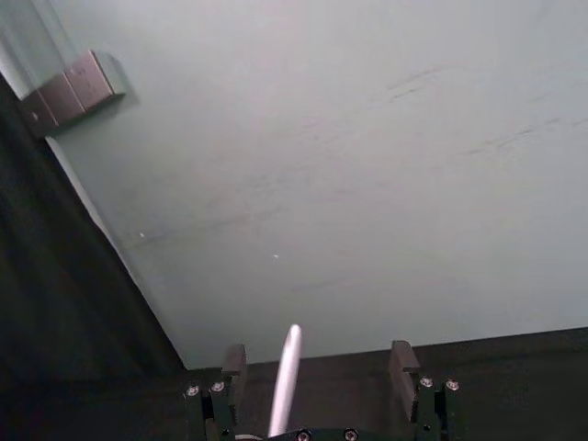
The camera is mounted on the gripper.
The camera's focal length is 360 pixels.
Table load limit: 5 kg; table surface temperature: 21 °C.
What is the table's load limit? The table's load limit is 5 kg.
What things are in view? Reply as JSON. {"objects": ["grey table", "dark metal bracket or block", "black cloth", "thin pale rod", "gripper fingers"]}
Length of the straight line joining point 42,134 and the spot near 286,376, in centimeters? 87.1 centimetres
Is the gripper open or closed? The gripper is open.
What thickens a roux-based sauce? Flour cooked in fat.
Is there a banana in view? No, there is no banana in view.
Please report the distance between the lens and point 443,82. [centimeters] 58.4 centimetres
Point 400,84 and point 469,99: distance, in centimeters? 11.3 centimetres
